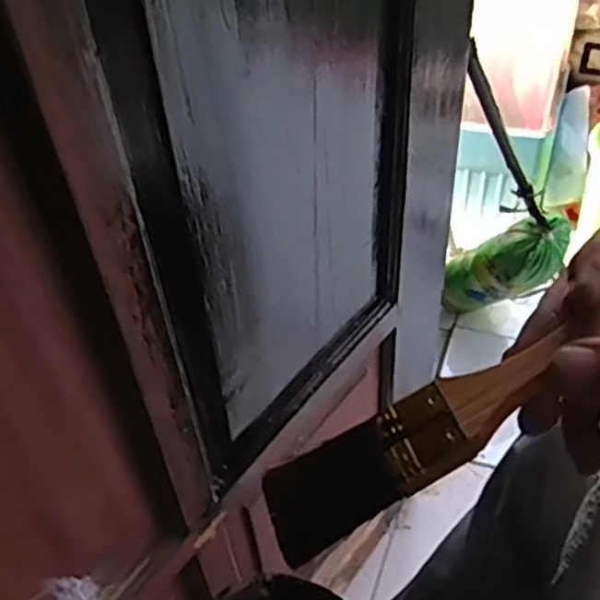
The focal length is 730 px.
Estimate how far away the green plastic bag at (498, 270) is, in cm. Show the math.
Opposite edges: (441, 302), (571, 230)
Real size ≈ 26.4 cm
Size in pixels = √((571 − 441)² + (302 − 230)²) = 149 px
Depth = focal length × real size / size in pixels = 730 × 26.4 / 149 = 129.3 cm
